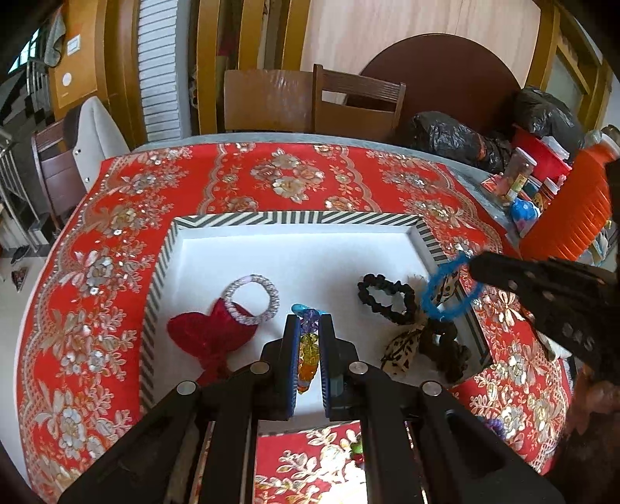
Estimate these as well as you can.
Give me the depth of the spot at pixel (x=392, y=186).
A) 427 mm B) 245 mm C) 140 mm D) 80 mm
A)

Give me the depth of the red floral tabletop at (x=116, y=217).
A) 286 mm B) 587 mm
A)

Give me the depth of the red bow at (x=205, y=341).
A) 301 mm B) 178 mm C) 508 mm
B)

Give me the depth of the white striped-rim tray at (x=295, y=219).
A) 285 mm B) 423 mm
A)

Give me the depth of the leopard-print bow at (x=401, y=345).
A) 191 mm B) 405 mm
A)

Give me the depth of the black scrunchie at (x=388, y=297).
A) 261 mm B) 66 mm C) 520 mm D) 131 mm
A)

